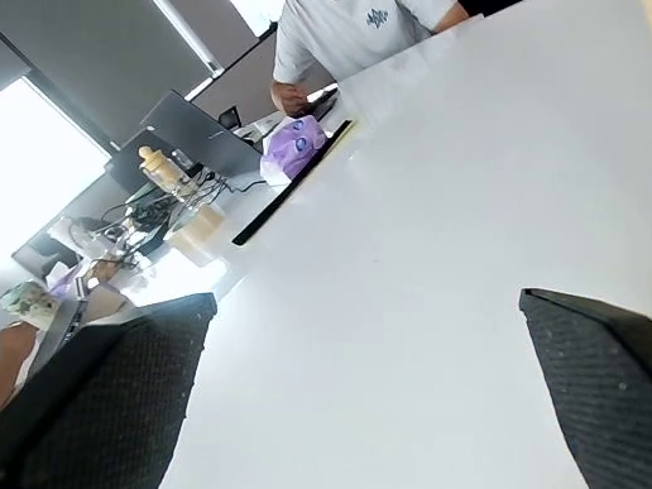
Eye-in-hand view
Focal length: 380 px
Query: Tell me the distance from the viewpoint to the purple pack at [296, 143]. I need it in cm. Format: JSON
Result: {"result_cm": 66.4}
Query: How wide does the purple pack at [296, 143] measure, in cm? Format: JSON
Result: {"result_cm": 7.9}
